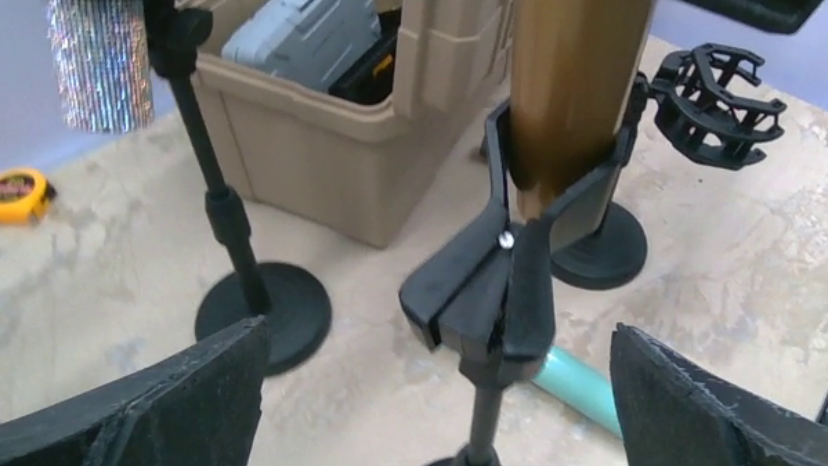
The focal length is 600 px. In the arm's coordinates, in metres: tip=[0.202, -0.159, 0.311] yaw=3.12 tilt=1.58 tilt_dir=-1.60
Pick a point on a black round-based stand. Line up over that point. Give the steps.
Black round-based stand: pixel (599, 263)
Spot straight below the gripper: (440, 338)
Offset right in the image ≈ 0.138 m
Offset up in the image ≈ 0.268 m
Image right, in the arm's axes = (cos(yaw), sin(yaw)) = (cos(3.12), sin(3.12)) = (-1.000, 0.022)
Image up, in the arm's axes = (-sin(yaw), cos(yaw)) = (-0.022, -1.000)
Move = offset right × image right + offset up × image up = 0.138 × (-1.000, 0.022) + 0.268 × (-0.022, -1.000) = (-0.144, -0.265) m
New position = tip + move = (0.202, -0.159) + (-0.144, -0.265) = (0.058, -0.424) m
Distance to move = √((-0.144)² + (-0.265)²) = 0.302 m
Lined up already (within 0.02 m)? 0.302 ≥ 0.02, so no
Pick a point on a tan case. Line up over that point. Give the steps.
Tan case: pixel (326, 158)
Spot straight below the gripper: (440, 338)
Offset right in the image ≈ -0.098 m
Offset up in the image ≈ 0.286 m
Image right, in the arm's axes = (cos(yaw), sin(yaw)) = (cos(3.12), sin(3.12)) = (-1.000, 0.022)
Image up, in the arm's axes = (-sin(yaw), cos(yaw)) = (-0.022, -1.000)
Move = offset right × image right + offset up × image up = -0.098 × (-1.000, 0.022) + 0.286 × (-0.022, -1.000) = (0.092, -0.288) m
New position = tip + move = (0.202, -0.159) + (0.092, -0.288) = (0.294, -0.447) m
Distance to move = √(0.092² + (-0.288)²) = 0.302 m
Lined up already (within 0.02 m)? 0.302 ≥ 0.02, so no
